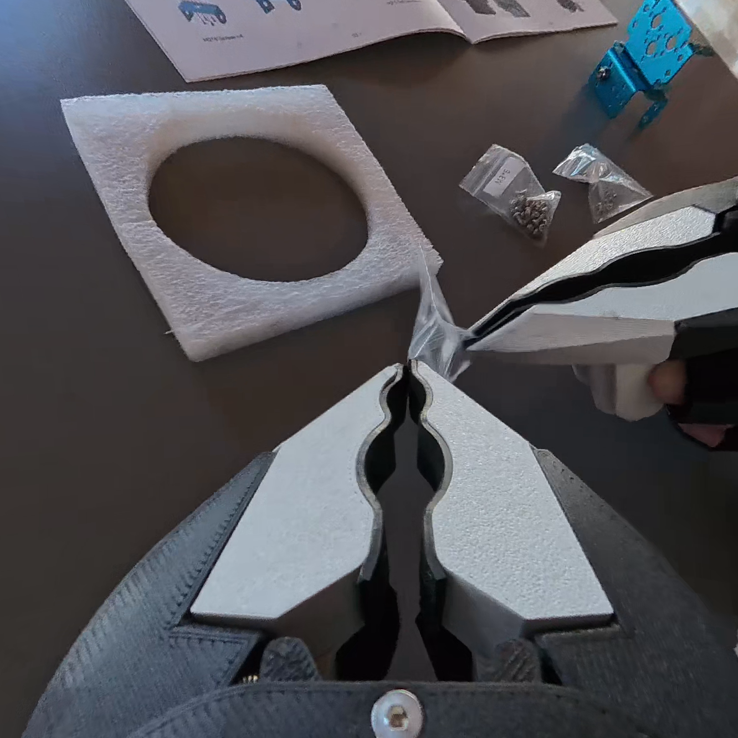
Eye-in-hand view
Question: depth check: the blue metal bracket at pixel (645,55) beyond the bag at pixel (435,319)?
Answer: yes

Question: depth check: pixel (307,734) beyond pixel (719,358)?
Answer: no

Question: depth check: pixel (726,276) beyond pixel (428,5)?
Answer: no

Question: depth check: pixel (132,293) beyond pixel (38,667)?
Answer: yes

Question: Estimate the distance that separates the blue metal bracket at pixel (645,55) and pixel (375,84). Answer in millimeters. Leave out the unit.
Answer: 214

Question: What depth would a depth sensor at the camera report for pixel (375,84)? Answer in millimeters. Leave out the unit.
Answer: 277

